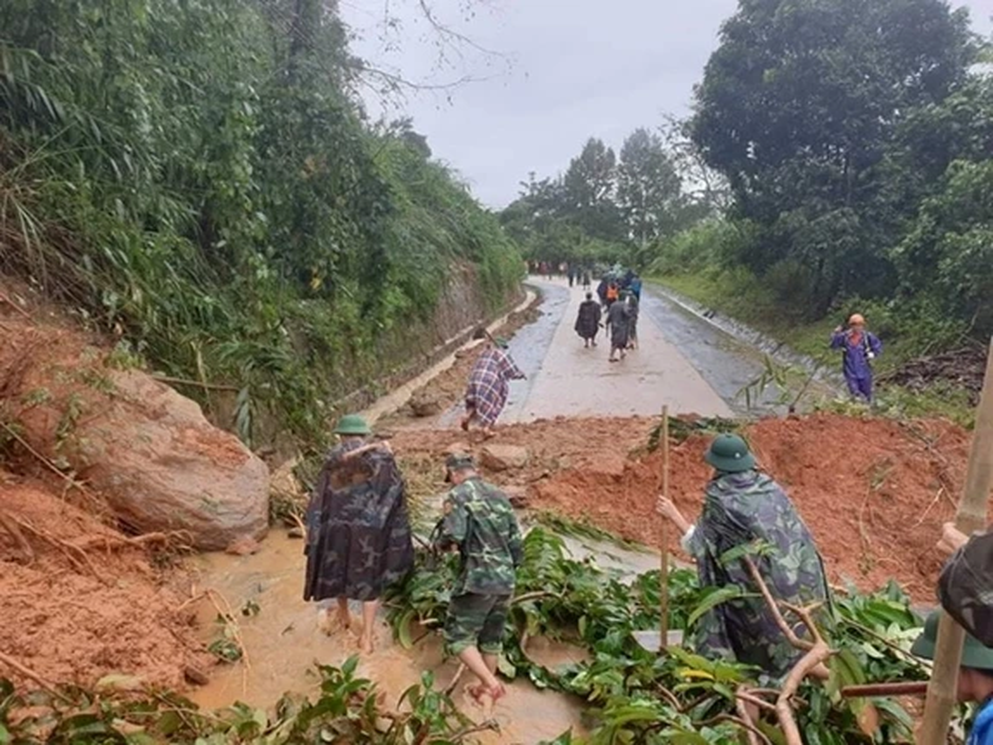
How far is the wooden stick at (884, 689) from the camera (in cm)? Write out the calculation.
Opposite edges: (841, 690), (927, 688)
Real size ≈ 32.8 cm
Size in pixels = √((927 − 841)² + (690 − 688)²) = 86 px
Focal length ≈ 790 px
Depth = focal length × real size / size in pixels = 790 × 32.8 / 86 = 301.3 cm
